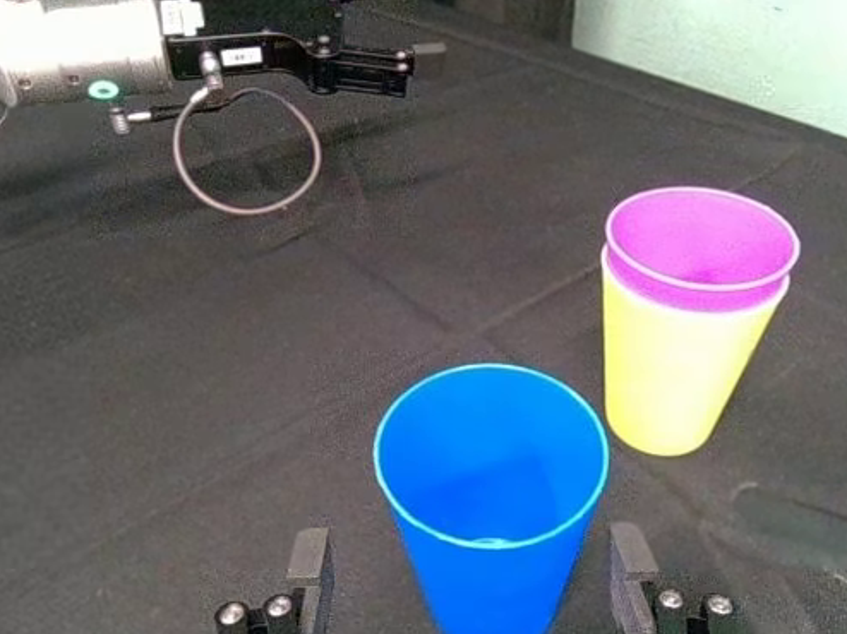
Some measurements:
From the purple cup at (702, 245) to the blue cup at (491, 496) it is 0.13 m.
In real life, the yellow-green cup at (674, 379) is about 0.10 m long.
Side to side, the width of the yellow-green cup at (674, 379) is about 0.06 m.
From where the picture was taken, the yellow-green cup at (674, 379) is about 0.24 m away.
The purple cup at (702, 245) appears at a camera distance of 0.26 m.
